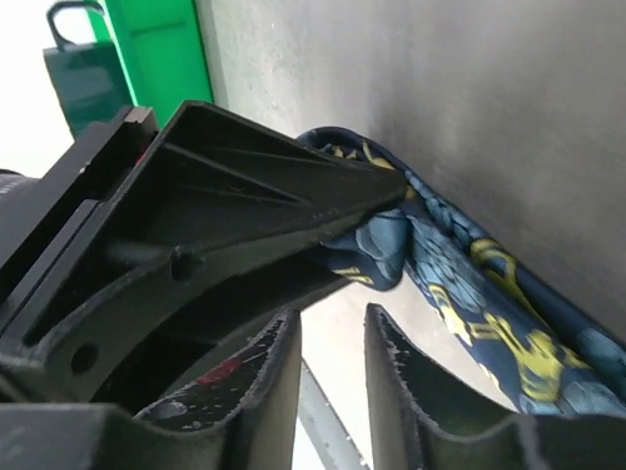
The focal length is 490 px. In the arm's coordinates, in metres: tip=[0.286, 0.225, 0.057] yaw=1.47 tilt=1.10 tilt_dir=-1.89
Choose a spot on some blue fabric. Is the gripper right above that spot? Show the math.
Blue fabric: pixel (555, 362)
Where the gripper would land: (422, 280)
Gap right in the picture ≈ 0.052 m
Gap up in the picture ≈ 0.015 m, after correcting for the viewing angle (in raw pixels, the point is below the landing spot)
Picture right, in the arm's axes = (cos(yaw), sin(yaw)) = (cos(1.47), sin(1.47)) = (0.101, 0.995)
Picture up, in the arm's axes = (-sin(yaw), cos(yaw)) = (-0.995, 0.101)
Move = gap right * picture right + gap up * picture up = 0.052 * (0.101, 0.995) + 0.015 * (-0.995, 0.101) = (-0.010, 0.053) m
New position = tip + move = (0.286, 0.225) + (-0.010, 0.053) = (0.276, 0.278) m
Distance to move = sqrt((-0.010)^2 + 0.053^2) = 0.054 m
Lined up (within 0.02 m)? 0.054 >= 0.02, so no
